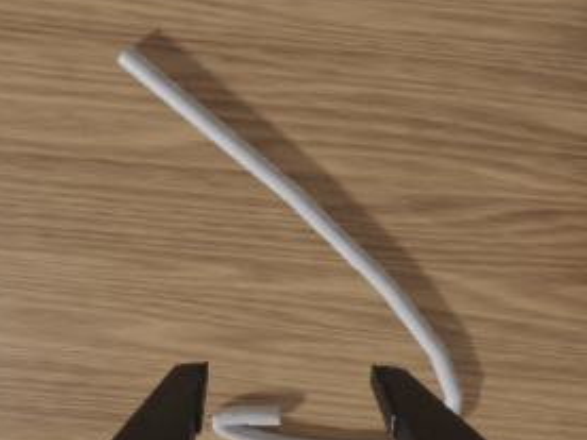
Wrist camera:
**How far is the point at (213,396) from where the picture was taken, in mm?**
188 mm

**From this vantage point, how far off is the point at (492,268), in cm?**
18.7 cm

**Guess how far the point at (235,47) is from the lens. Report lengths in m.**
0.163 m

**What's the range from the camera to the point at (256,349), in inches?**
7.3 in

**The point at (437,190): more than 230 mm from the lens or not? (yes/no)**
No

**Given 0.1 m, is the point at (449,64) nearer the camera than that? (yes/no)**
No

